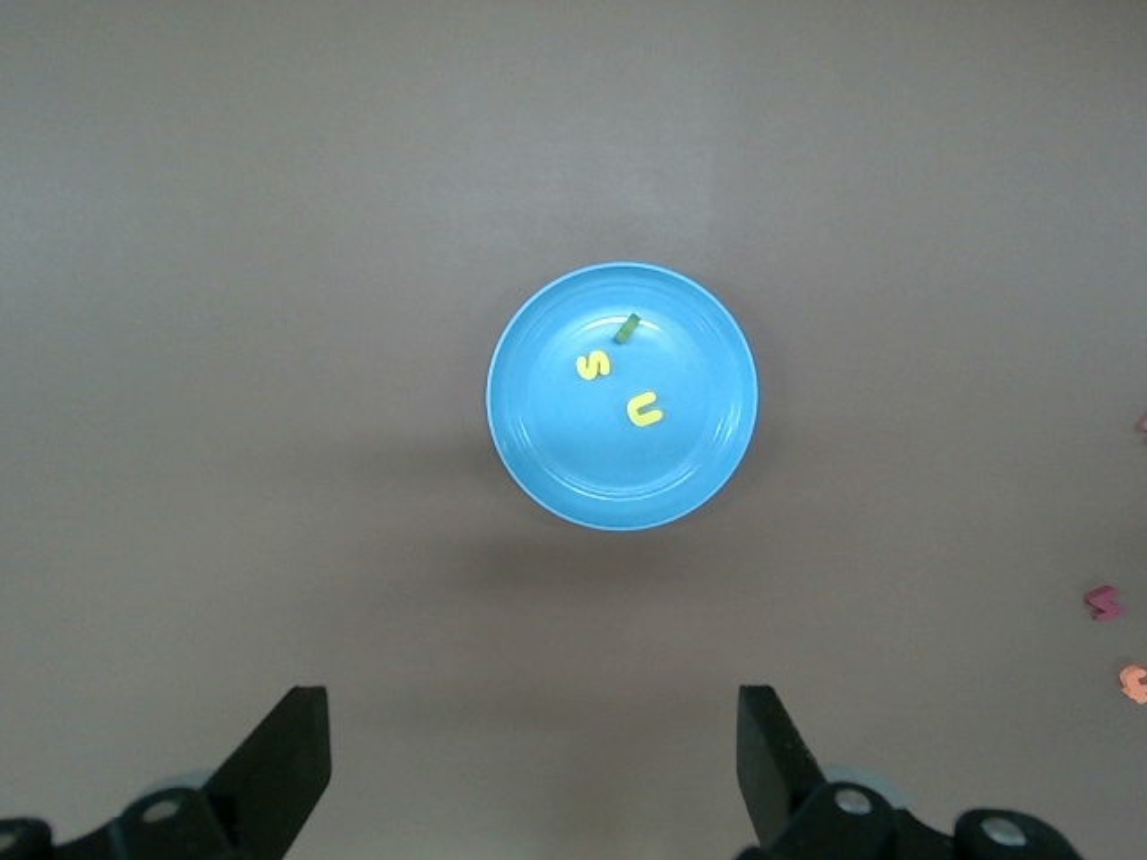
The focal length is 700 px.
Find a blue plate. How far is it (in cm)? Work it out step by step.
Position in the image: (592, 452)
Edges: (503, 456), (743, 336)
Span in pixels = sqrt((743 - 503)**2 + (456 - 336)**2) = 268 px
Actual span ~ 19.5 cm
Distance = focal length * actual span / span in pixels = 700 * 19.5 / 268 = 50.9 cm
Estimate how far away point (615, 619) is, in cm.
56.4
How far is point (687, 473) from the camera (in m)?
0.529
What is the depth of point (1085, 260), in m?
0.512
